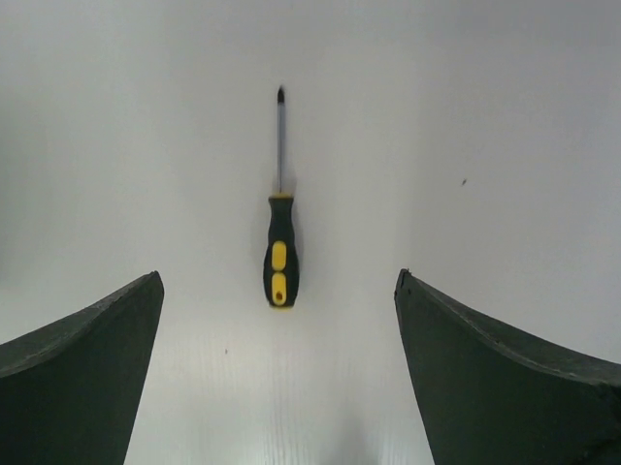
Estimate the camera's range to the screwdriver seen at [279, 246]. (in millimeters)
291 millimeters

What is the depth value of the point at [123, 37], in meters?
0.29 meters

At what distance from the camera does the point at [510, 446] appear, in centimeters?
8 centimeters

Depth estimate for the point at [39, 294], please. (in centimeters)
33 centimeters

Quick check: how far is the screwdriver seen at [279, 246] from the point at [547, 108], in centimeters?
20 centimeters

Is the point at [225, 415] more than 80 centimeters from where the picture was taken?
No

